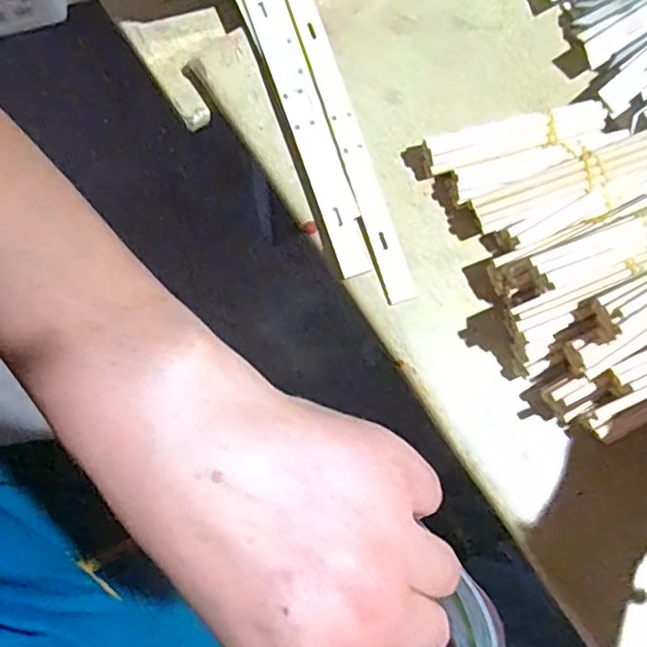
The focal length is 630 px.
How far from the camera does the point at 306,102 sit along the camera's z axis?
1.173 feet

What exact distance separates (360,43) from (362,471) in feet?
0.896

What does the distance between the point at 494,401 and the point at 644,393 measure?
73 mm

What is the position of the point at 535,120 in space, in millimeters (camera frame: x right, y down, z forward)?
(117, -112, 351)

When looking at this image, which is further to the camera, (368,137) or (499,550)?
(499,550)

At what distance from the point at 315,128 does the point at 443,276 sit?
0.110 metres

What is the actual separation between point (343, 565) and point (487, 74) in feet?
0.994

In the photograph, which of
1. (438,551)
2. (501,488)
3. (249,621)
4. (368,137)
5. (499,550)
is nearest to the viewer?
(249,621)

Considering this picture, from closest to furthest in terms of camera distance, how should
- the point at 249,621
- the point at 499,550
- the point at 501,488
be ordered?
the point at 249,621 < the point at 501,488 < the point at 499,550

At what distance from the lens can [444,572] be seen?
225 millimetres

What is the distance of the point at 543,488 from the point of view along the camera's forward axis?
1.065 feet

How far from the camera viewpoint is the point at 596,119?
0.356m

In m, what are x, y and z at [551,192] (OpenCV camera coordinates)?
(0.121, -0.069, 0.337)

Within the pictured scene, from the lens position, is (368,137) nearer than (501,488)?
No

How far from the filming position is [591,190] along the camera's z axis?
13.14 inches

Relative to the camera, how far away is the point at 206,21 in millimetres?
393

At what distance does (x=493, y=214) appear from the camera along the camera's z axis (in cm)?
34.1

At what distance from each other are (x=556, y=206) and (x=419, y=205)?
7.3 cm

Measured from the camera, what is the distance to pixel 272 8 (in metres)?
0.370

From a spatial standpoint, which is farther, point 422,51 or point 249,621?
point 422,51

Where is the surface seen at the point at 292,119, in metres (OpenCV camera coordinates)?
(-0.017, -0.113, 0.353)

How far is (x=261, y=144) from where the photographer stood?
35.8cm
